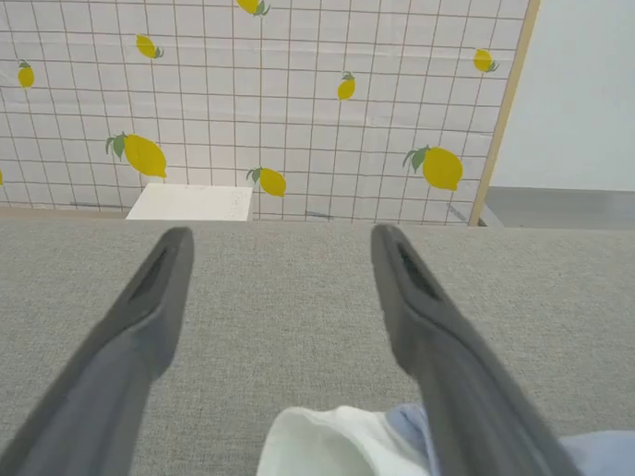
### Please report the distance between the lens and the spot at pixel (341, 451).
0.205 meters

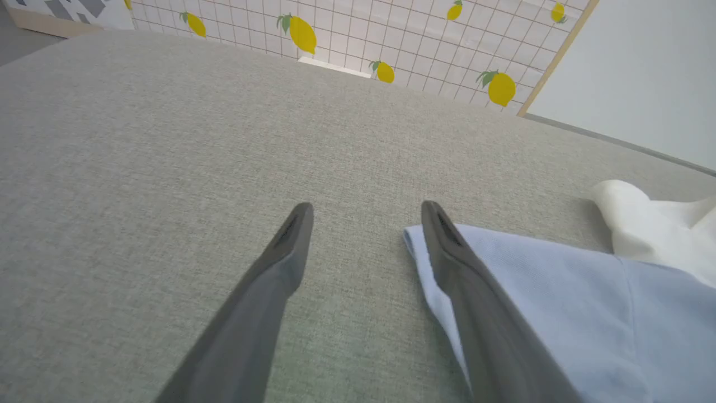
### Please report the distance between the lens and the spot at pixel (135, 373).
0.109 meters

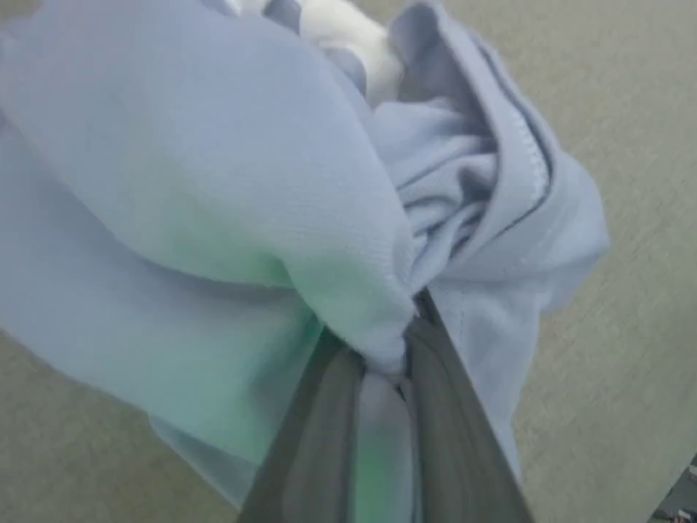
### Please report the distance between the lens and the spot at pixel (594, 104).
0.250 meters

